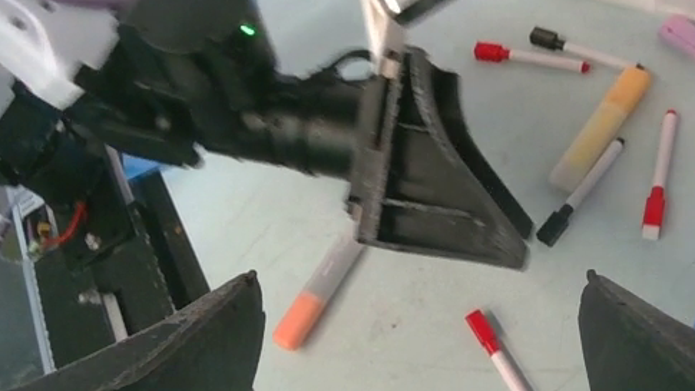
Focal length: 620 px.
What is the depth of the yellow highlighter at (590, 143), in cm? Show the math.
True span ≈ 12.0 cm
Edges: (559, 188), (644, 68)
Apparent span = √((644 - 559)² + (188 - 68)²) = 147 px
Depth = focal length × true span / apparent span = 620 × 12.0 / 147 = 50.6 cm
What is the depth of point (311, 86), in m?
0.347
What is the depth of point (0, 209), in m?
0.654
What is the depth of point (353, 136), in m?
0.335
